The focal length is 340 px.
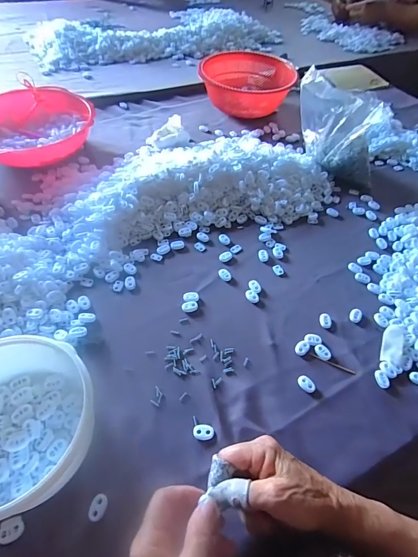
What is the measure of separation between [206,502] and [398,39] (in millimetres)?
1455

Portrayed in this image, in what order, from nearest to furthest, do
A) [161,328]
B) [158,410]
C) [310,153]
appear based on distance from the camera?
[158,410]
[161,328]
[310,153]

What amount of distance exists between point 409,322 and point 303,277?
0.158 meters

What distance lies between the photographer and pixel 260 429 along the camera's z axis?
1.247ft

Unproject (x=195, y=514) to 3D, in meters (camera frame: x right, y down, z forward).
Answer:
(-0.011, 0.199, 0.285)

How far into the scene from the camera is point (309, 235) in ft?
1.944

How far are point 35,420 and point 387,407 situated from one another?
410 millimetres

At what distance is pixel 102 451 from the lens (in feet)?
1.178

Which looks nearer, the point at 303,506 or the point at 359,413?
the point at 303,506

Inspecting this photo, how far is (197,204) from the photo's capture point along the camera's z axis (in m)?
0.590

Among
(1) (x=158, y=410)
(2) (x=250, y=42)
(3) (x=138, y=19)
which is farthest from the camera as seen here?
(3) (x=138, y=19)

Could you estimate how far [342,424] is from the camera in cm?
39.7

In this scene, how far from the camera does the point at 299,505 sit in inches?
11.20

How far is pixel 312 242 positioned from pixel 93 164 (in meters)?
0.452

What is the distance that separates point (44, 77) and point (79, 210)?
54.5 cm

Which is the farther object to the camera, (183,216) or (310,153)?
(310,153)

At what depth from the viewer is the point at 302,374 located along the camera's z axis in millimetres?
428

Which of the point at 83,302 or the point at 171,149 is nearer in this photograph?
the point at 83,302

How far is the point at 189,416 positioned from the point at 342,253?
0.365 m

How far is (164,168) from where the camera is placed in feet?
1.944

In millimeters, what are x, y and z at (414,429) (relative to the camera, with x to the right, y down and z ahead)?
(240, 177, 393)

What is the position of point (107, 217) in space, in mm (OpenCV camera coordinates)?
(-161, -98, 537)

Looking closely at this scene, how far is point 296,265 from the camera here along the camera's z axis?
0.547 meters
